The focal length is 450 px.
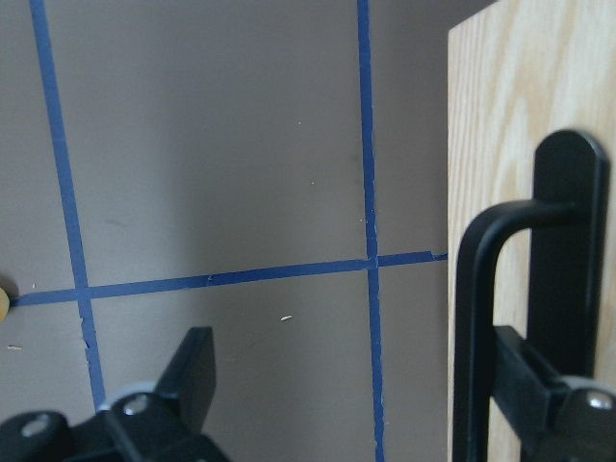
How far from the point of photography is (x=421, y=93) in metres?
0.367

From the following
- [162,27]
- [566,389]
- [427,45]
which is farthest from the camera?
[427,45]

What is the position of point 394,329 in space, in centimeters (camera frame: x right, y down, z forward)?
(6.9, 8.9, 39.9)

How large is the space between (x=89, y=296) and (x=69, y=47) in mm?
188

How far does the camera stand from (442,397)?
41.7cm

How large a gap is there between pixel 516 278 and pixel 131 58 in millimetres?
302

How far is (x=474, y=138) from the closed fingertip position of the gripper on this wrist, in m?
0.116

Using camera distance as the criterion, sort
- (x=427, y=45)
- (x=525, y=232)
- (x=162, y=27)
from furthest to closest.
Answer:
(x=427, y=45) > (x=162, y=27) > (x=525, y=232)

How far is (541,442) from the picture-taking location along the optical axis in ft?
0.267

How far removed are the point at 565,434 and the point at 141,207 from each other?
327 mm

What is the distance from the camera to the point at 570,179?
0.147m

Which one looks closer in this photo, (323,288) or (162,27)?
(162,27)

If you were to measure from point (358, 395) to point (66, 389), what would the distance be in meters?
0.245

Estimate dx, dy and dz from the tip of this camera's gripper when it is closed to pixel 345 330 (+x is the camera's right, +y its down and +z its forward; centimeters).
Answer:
(1.4, 4.9, 23.3)

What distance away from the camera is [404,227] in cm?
38.4

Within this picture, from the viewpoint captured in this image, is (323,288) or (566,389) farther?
(323,288)

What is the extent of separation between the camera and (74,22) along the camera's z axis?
0.322 m

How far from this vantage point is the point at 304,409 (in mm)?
399

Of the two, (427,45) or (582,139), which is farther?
(427,45)

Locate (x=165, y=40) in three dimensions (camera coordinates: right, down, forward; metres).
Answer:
(-0.112, -0.140, 0.333)

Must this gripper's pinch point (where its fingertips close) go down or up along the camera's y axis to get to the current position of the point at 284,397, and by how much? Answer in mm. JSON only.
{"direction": "down", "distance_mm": 108}

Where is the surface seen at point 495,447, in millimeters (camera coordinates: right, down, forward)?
(76, 92, 190)

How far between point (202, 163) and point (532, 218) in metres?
0.268

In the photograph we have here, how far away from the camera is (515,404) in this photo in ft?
0.402

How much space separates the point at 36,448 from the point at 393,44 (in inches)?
13.79

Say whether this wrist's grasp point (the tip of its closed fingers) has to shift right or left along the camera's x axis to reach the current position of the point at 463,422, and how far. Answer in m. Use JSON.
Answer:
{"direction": "right", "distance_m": 0.034}

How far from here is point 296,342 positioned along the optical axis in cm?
38.7
